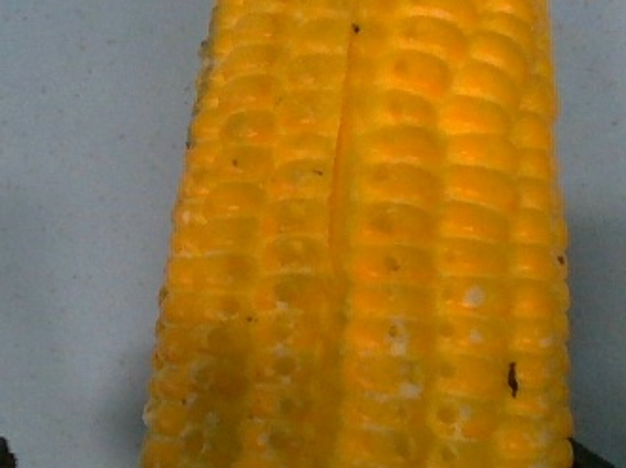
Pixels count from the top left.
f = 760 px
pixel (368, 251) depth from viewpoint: 0.08 m
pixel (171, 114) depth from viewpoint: 0.13 m
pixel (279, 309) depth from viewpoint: 0.08 m
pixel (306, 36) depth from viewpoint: 0.09 m
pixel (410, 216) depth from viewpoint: 0.08 m
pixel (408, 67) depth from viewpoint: 0.08 m
